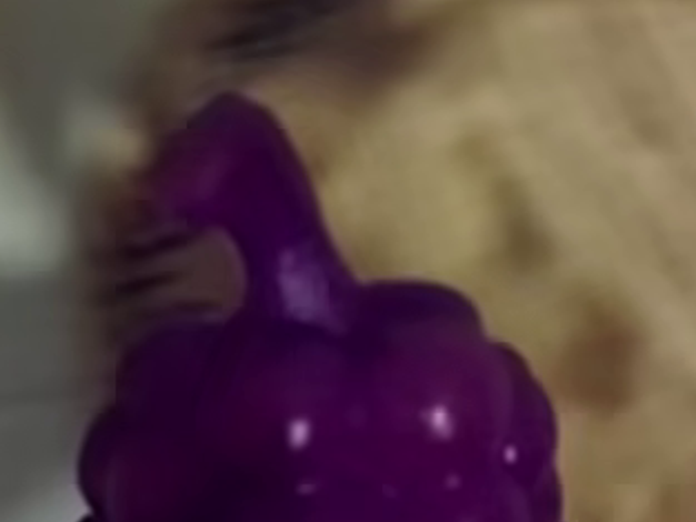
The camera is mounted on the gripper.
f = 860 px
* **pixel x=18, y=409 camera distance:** 0.285 m
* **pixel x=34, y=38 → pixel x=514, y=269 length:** 0.171 m
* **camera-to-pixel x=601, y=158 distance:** 0.261 m
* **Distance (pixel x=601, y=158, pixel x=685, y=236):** 0.039 m
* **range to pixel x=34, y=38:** 0.261 m
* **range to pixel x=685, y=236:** 0.264 m
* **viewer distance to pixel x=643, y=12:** 0.252 m
